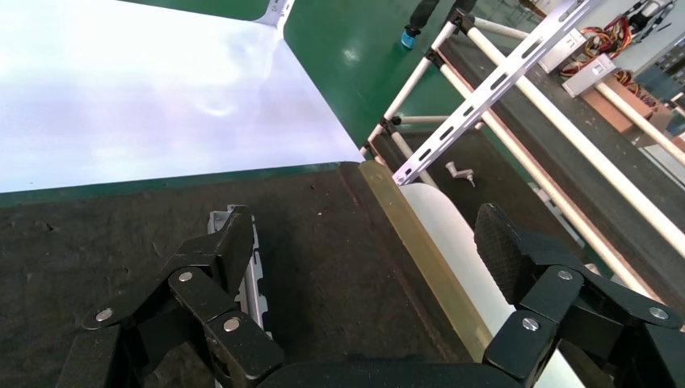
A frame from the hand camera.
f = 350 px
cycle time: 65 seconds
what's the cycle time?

the cycle time is 65 seconds.

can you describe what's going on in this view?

a black gripper is held open over a dark, worn work surface with a slotted metal piece near its left finger. a big shiny white panel fills the upper left, and a rack of pale pipes with dark shelves is on the right. the floor behind is green, and part of a person's leg shows at the top.

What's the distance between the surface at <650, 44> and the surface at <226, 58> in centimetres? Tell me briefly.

Estimated: 624.3 centimeters.

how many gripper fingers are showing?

there are two gripper fingers.

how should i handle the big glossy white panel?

gently, so it doesn't get scratched

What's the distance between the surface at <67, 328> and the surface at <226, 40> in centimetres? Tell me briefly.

That's roughly 55.9 centimeters.

